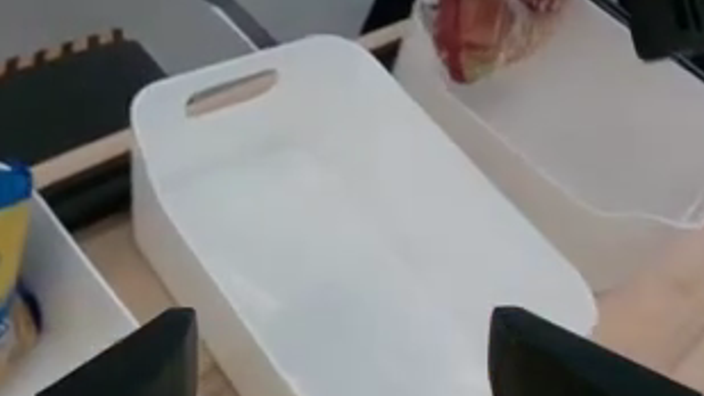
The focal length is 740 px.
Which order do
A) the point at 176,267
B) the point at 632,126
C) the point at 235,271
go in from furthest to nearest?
the point at 632,126 → the point at 235,271 → the point at 176,267

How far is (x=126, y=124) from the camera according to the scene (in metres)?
1.468

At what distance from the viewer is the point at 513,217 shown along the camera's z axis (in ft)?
1.190

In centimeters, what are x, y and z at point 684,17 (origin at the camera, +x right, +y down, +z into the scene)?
(14.6, -8.0, 34.4)

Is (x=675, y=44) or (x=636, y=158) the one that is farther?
(x=636, y=158)

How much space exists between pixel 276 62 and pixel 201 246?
4.05 inches

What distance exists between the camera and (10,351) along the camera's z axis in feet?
0.917

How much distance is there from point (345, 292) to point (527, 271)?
0.093 meters

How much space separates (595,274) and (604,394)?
0.381 m

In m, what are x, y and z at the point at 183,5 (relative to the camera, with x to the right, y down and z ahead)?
(-0.417, -0.472, 1.786)

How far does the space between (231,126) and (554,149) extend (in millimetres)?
243

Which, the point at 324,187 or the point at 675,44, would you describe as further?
the point at 324,187

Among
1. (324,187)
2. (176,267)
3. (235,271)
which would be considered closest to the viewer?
(176,267)

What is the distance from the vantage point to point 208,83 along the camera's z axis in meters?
0.355

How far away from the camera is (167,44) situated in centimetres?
168.8

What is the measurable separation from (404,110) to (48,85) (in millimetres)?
1277

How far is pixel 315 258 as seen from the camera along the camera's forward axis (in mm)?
398

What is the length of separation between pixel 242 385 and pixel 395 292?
4.24 inches

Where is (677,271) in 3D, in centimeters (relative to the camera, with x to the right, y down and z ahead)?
(21.0, 4.9, 50.2)

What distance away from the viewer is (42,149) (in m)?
1.357

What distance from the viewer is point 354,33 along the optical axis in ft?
6.381

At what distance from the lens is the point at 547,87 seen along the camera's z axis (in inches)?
20.60
